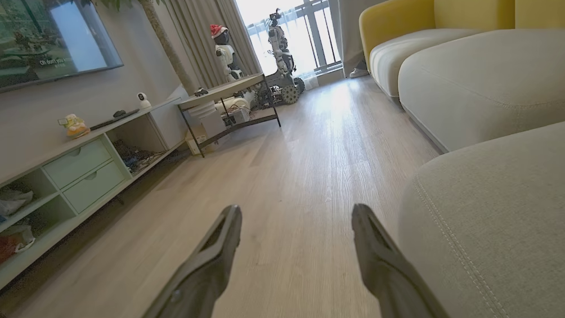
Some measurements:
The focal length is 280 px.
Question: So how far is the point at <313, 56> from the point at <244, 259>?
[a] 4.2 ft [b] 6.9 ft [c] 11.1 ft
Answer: c

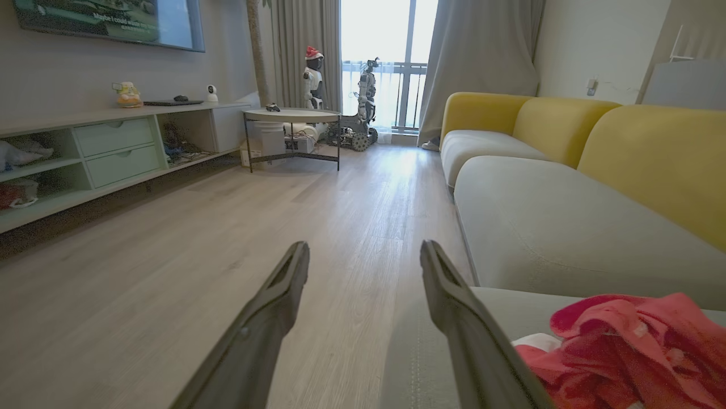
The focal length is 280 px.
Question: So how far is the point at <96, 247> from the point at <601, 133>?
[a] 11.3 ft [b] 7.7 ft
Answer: b

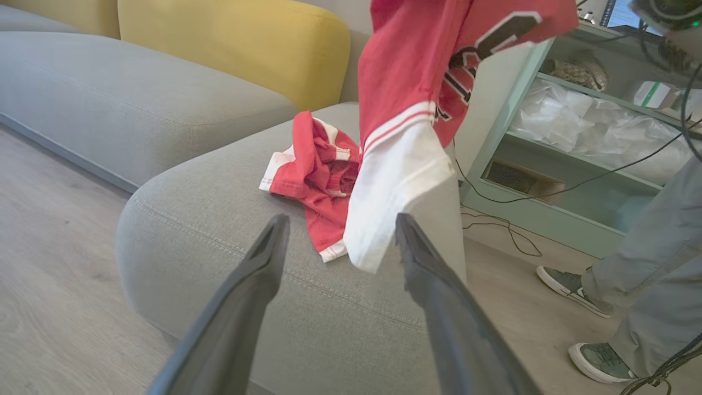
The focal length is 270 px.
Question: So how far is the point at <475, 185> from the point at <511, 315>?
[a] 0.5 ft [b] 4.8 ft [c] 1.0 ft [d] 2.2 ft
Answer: d

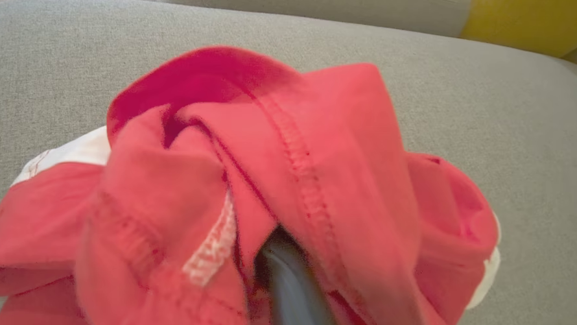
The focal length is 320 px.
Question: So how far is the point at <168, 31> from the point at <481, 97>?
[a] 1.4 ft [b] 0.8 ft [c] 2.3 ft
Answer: a

